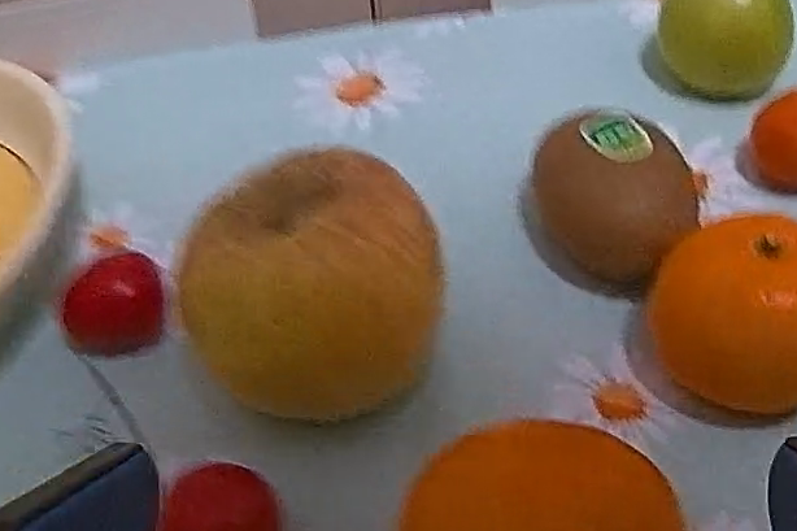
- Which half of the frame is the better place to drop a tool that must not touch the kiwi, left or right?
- left
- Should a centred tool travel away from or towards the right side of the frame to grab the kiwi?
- towards
